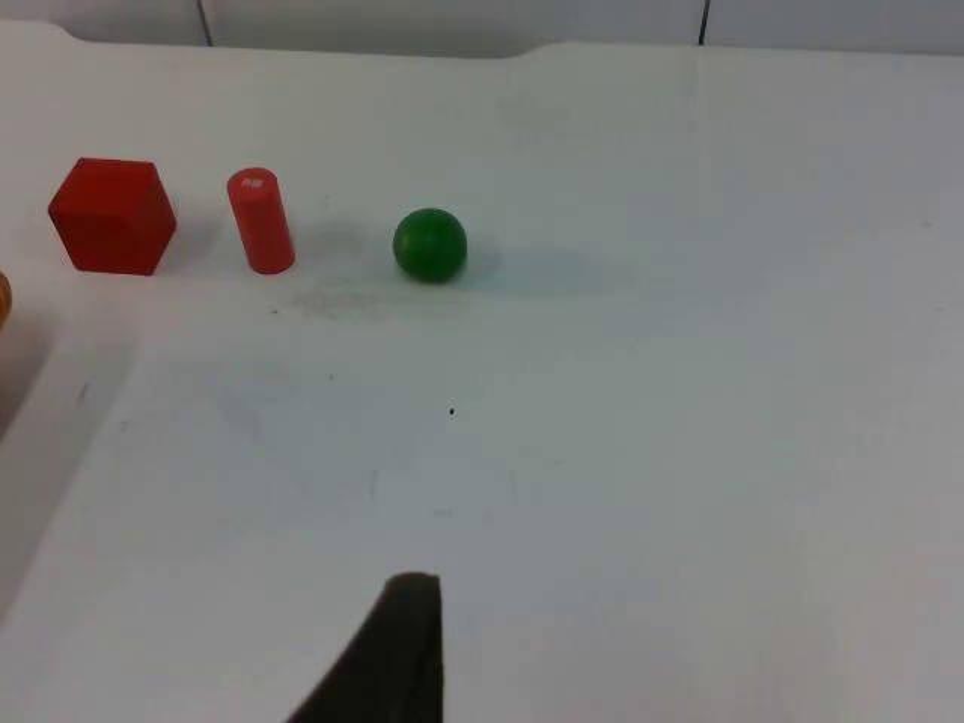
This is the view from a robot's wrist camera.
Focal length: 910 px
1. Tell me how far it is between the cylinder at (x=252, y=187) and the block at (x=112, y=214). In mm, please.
Estimated: 82 millimeters.
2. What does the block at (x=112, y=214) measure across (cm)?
It's about 7.4 centimeters across.
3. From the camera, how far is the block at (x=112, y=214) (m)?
The camera is 0.529 meters from the block at (x=112, y=214).
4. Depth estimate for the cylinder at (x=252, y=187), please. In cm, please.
It's about 52.5 centimeters away.
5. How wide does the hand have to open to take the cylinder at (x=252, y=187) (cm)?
Somewhere near 2.7 centimeters.
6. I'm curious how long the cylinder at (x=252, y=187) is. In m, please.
My estimate is 0.064 meters.
